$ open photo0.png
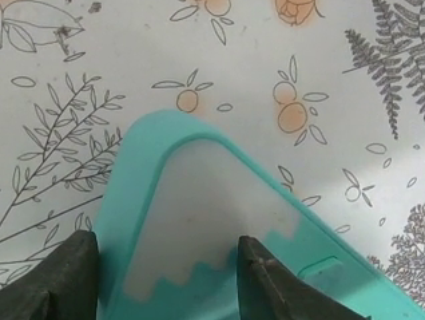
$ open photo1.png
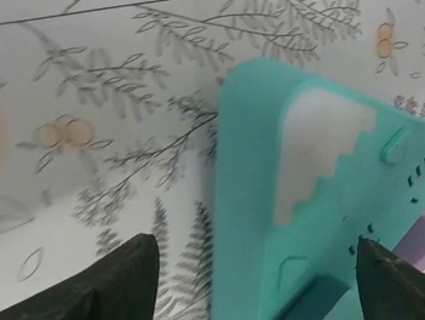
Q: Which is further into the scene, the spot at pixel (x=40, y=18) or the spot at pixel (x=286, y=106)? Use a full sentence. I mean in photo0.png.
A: Looking at the spot at pixel (x=40, y=18) and the spot at pixel (x=286, y=106), the one further back is the spot at pixel (x=286, y=106).
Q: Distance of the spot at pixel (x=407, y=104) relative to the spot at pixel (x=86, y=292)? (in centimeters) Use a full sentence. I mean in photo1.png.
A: A string stretched from the spot at pixel (x=86, y=292) to the spot at pixel (x=407, y=104) would measure 20.4cm.
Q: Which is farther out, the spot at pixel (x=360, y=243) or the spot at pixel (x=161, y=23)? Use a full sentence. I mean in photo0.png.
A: Of the spot at pixel (x=360, y=243) and the spot at pixel (x=161, y=23), the one with the larger depth is the spot at pixel (x=360, y=243).
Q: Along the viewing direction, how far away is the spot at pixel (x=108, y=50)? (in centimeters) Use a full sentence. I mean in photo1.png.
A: The distance between the lens and the spot at pixel (x=108, y=50) is 17.2cm.
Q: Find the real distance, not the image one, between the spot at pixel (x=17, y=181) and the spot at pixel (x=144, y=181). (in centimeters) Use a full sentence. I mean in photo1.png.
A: As the crow flies, the spot at pixel (x=17, y=181) to the spot at pixel (x=144, y=181) is 4.5cm.
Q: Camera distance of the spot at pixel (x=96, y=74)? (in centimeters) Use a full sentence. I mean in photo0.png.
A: Relative to the camera, the spot at pixel (x=96, y=74) sits at a depth of 17.7cm.
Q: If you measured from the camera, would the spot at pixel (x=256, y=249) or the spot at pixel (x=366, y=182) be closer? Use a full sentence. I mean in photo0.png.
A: When the spot at pixel (x=256, y=249) and the spot at pixel (x=366, y=182) are compared by distance to the camera, the closer is the spot at pixel (x=256, y=249).
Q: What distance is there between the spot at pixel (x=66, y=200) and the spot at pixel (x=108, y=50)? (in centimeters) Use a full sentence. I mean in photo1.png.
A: The spot at pixel (x=108, y=50) lies at a distance from the spot at pixel (x=66, y=200) of about 5.5cm.
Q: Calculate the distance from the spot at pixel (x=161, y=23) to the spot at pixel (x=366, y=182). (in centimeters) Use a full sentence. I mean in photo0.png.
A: Measured in 3D, the distance from the spot at pixel (x=161, y=23) to the spot at pixel (x=366, y=182) is 10.6cm.
